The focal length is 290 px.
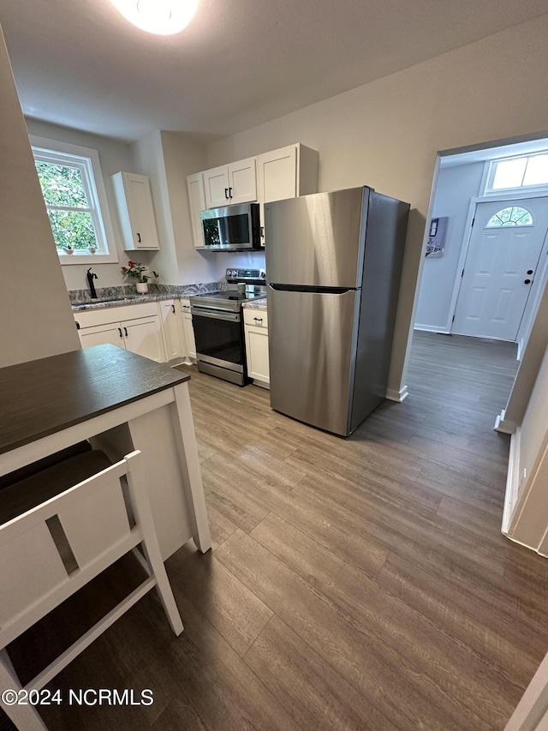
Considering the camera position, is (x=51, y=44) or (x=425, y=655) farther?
(x=51, y=44)

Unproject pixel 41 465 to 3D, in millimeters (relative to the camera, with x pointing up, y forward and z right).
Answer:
(-409, 1188, -950)

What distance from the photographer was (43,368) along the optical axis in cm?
120

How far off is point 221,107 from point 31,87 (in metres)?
1.45

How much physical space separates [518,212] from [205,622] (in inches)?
221

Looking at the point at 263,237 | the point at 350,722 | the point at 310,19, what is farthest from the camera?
the point at 263,237

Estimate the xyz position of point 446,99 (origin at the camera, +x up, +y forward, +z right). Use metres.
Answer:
(1.79, 1.96, 1.16)

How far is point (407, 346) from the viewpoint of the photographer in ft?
8.41

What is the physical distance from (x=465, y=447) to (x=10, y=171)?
9.93 ft

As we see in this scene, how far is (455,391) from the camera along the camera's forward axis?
295 cm

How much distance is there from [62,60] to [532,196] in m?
5.22

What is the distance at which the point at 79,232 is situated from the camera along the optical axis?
130 inches

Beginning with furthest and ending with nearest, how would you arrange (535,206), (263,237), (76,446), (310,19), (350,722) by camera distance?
(535,206), (263,237), (310,19), (76,446), (350,722)

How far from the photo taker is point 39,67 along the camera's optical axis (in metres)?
1.98

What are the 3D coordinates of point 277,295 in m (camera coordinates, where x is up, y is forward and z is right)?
(0.54, 2.22, 0.03)

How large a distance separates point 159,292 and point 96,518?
3.52m

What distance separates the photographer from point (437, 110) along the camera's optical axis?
2.01m

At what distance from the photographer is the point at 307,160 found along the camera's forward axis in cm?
254

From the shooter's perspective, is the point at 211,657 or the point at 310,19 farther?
the point at 310,19

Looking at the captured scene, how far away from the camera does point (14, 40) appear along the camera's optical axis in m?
1.73

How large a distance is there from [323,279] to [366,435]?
1228 millimetres

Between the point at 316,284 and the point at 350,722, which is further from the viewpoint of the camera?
the point at 316,284

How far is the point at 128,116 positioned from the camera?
273 centimetres
